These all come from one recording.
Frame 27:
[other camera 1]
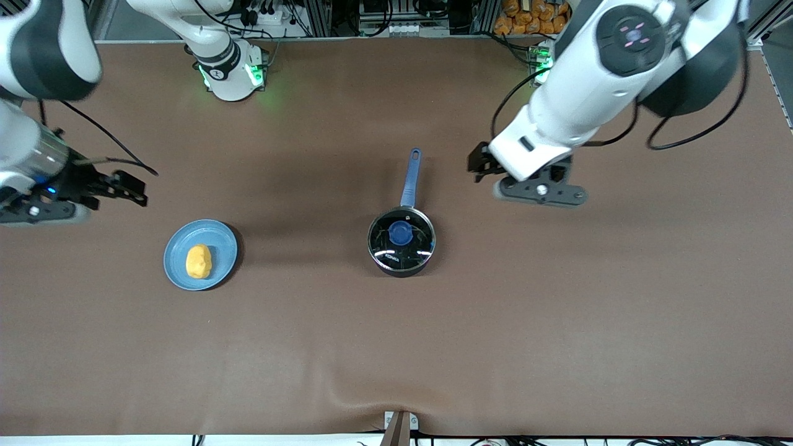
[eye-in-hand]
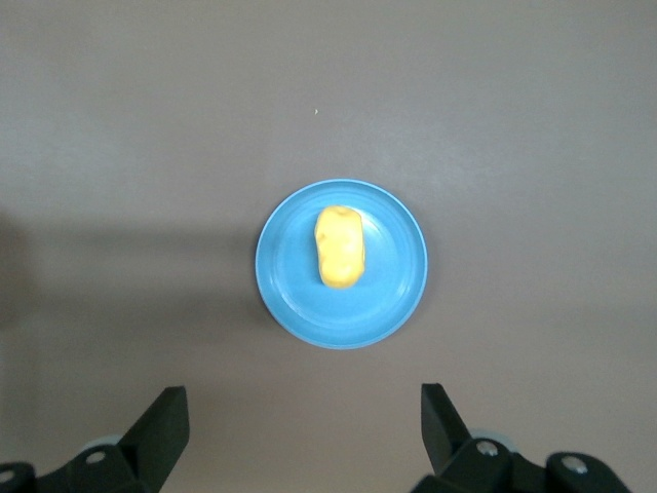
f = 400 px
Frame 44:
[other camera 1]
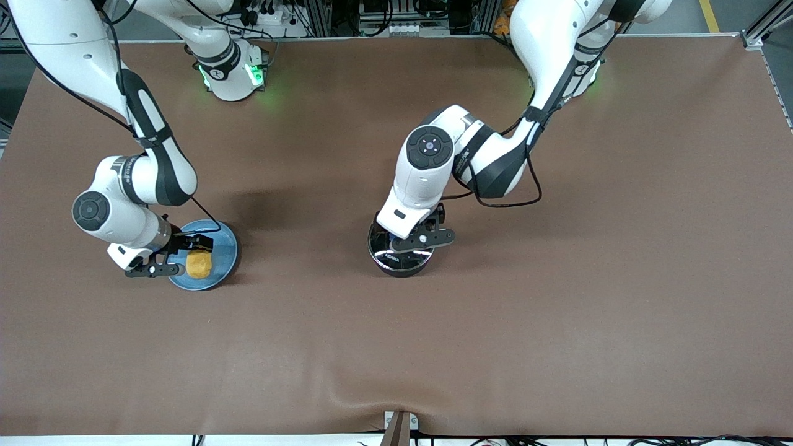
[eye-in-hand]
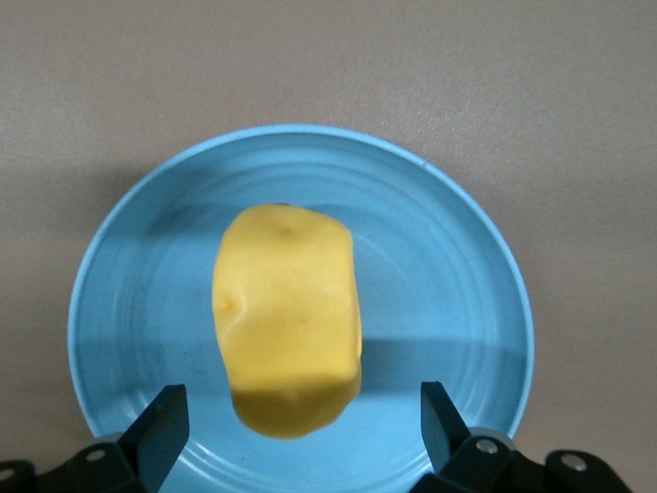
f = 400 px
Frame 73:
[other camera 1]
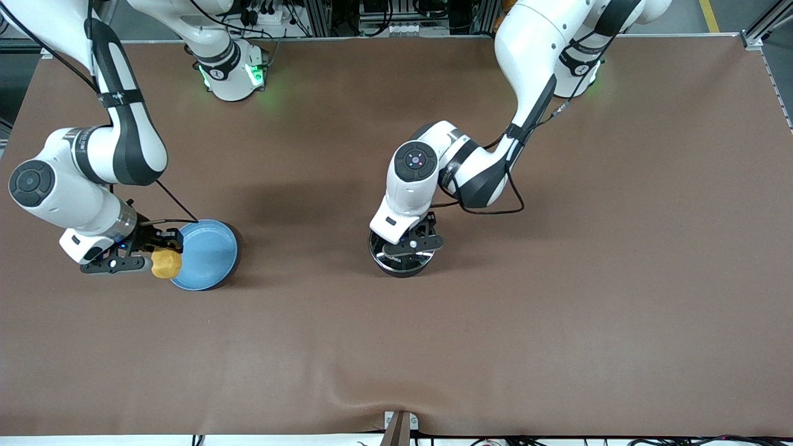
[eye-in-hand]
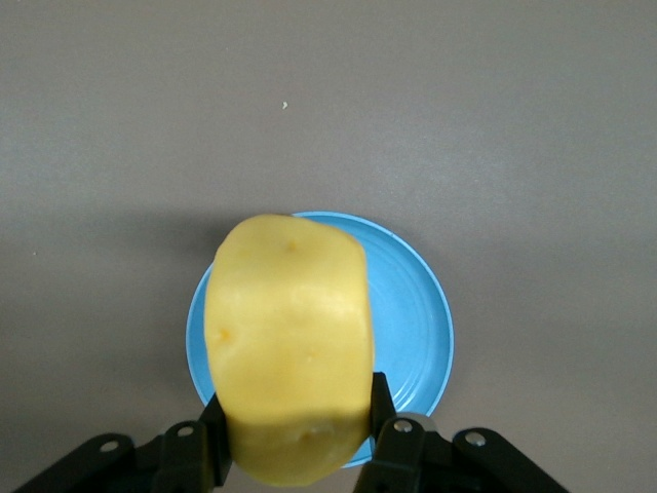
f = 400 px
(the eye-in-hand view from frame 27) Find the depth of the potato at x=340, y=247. The range from the camera to the potato at x=340, y=247 is 0.423 meters.
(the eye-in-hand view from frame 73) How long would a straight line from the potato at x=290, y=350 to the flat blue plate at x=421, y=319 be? The vector from the potato at x=290, y=350 to the flat blue plate at x=421, y=319 has a length of 0.193 meters.
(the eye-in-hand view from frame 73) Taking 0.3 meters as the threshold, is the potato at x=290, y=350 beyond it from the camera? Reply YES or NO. NO.
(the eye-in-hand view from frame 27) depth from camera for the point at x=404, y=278 Looking through the camera, the point at x=404, y=278 is about 0.463 meters away.
